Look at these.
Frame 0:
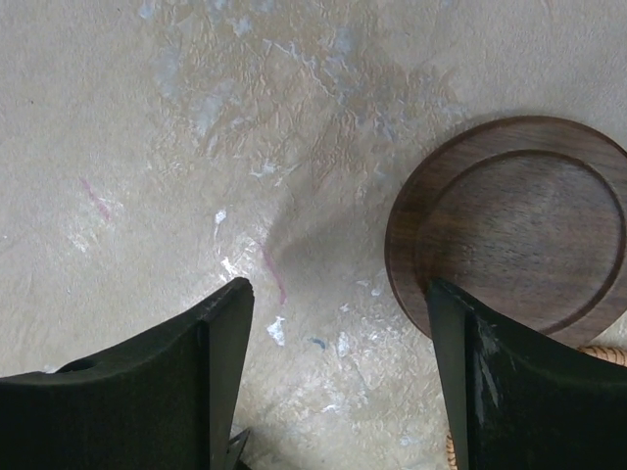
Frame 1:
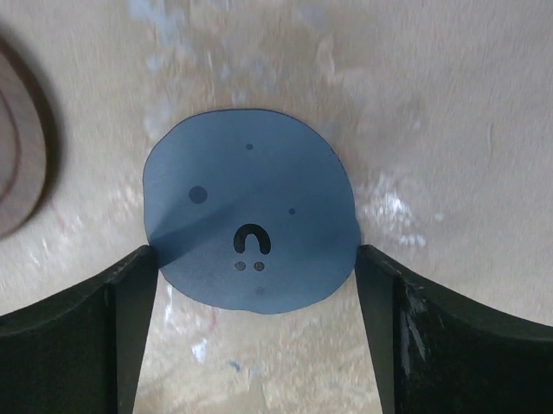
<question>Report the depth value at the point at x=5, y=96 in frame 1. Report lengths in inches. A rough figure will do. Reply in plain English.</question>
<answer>The distance from the camera to the point at x=5, y=96 in frame 1 is 5 inches.</answer>
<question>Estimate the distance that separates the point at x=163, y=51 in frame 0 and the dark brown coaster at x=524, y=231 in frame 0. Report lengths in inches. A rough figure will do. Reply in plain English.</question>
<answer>The point at x=163, y=51 in frame 0 and the dark brown coaster at x=524, y=231 in frame 0 are 5 inches apart.</answer>
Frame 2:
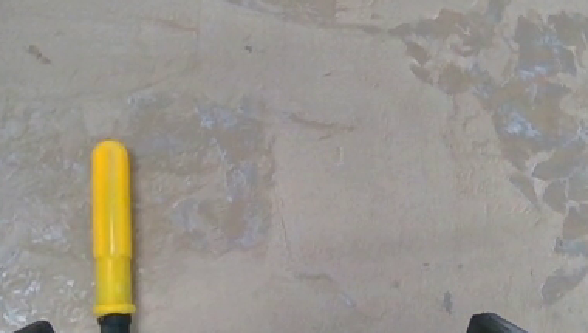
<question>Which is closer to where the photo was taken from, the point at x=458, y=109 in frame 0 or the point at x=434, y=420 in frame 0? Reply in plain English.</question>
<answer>Between the point at x=434, y=420 in frame 0 and the point at x=458, y=109 in frame 0, the nearer to the camera turns out to be the point at x=458, y=109 in frame 0.</answer>
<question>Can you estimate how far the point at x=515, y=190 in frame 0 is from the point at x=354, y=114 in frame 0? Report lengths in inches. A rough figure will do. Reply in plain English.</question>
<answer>The estimated distance from the point at x=515, y=190 in frame 0 to the point at x=354, y=114 in frame 0 is 2 inches.</answer>
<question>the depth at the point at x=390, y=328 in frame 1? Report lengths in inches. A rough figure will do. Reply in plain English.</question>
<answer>The z-distance from the camera to the point at x=390, y=328 in frame 1 is 4 inches.</answer>
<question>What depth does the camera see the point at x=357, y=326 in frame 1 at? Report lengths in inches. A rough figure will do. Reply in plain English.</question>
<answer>Along the camera's viewing axis, the point at x=357, y=326 in frame 1 is 7 inches out.</answer>
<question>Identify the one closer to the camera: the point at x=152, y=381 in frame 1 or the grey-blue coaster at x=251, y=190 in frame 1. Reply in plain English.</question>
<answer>Between the point at x=152, y=381 in frame 1 and the grey-blue coaster at x=251, y=190 in frame 1, the one more in the foreground is the grey-blue coaster at x=251, y=190 in frame 1.</answer>
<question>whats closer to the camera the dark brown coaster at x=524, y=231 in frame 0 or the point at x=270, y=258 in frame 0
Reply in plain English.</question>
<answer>Of the point at x=270, y=258 in frame 0 and the dark brown coaster at x=524, y=231 in frame 0, the one nearer the lens is the dark brown coaster at x=524, y=231 in frame 0.</answer>
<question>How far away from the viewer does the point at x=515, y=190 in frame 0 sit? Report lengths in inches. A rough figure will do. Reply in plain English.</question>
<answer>The range from the camera to the point at x=515, y=190 in frame 0 is 5 inches.</answer>
